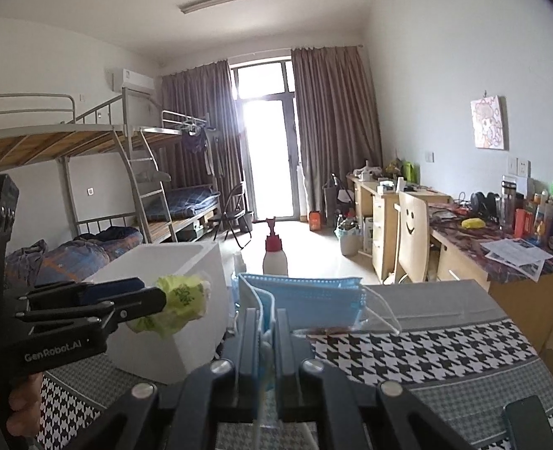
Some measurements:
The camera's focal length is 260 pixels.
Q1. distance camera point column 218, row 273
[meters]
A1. I'd say 0.36m.

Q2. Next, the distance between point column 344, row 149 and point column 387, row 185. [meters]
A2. ~1.92m

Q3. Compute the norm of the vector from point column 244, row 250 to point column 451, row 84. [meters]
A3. I get 2.60m.

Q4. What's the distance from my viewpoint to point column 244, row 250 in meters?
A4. I'd estimate 2.89m.

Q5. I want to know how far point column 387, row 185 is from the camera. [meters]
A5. Looks like 1.72m.

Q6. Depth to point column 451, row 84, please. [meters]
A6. Approximately 1.24m.

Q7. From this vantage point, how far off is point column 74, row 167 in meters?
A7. Looks like 2.01m.

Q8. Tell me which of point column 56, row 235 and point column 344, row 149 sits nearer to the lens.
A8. It's point column 56, row 235.

